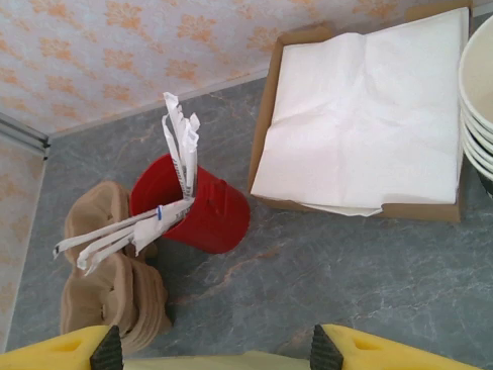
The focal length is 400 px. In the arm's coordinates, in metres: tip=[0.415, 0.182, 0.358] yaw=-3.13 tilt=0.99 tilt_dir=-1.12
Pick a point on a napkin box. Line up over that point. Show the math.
Napkin box: pixel (363, 115)
Spot straight below the gripper: (423, 355)
Error right in the picture ≈ -0.006 m
Error up in the picture ≈ 0.231 m
Picture right, in the arm's axes = (cos(yaw), sin(yaw)) = (cos(-3.13), sin(-3.13)) = (-1.000, -0.012)
Picture up, in the arm's axes = (-sin(yaw), cos(yaw)) = (0.012, -1.000)
Move = error right × picture right + error up × picture up = -0.006 × (-1.000, -0.012) + 0.231 × (0.012, -1.000) = (0.009, -0.231) m
Target = tip + move = (0.415, 0.182) + (0.009, -0.231) = (0.424, -0.049) m
Distance to move = √(0.009² + (-0.231)²) = 0.231 m
Lined up to begin with (within 0.02 m)? 0.231 ≥ 0.02, so no
